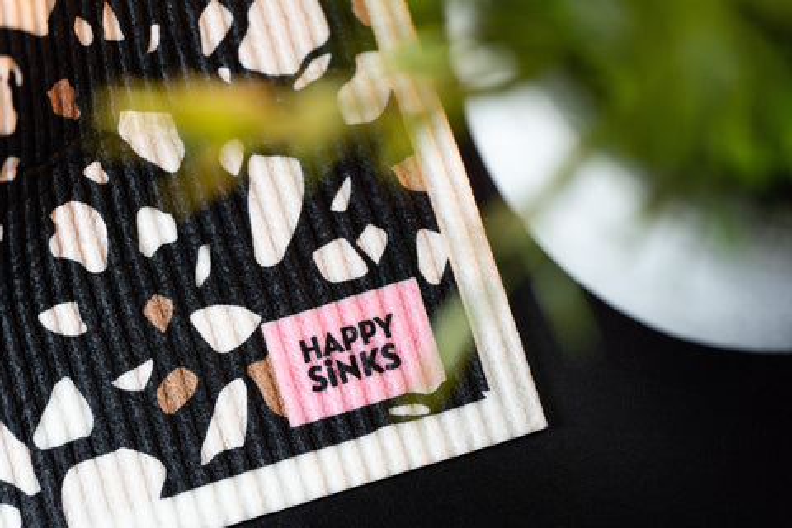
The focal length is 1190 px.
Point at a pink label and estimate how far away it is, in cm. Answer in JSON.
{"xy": [353, 353], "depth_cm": 26.3}
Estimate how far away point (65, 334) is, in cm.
26.3
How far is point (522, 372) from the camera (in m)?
0.263
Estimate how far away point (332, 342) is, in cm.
26.3
